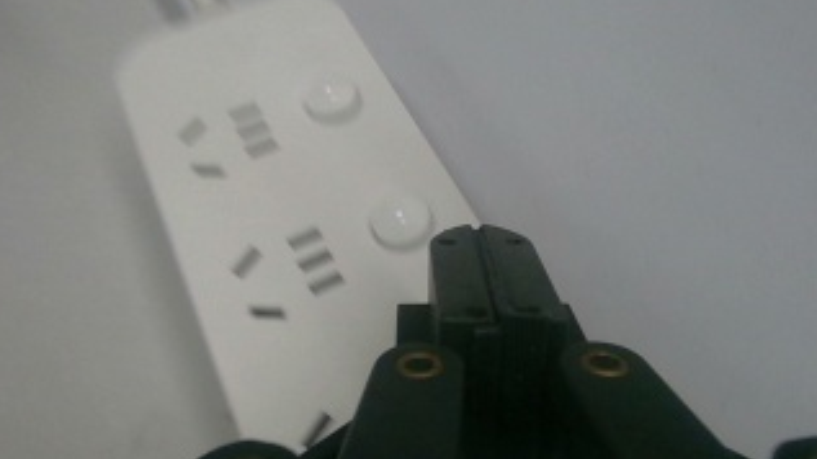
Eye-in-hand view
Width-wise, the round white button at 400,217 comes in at 1.5 centimetres.
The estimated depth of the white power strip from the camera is 13.8 centimetres.
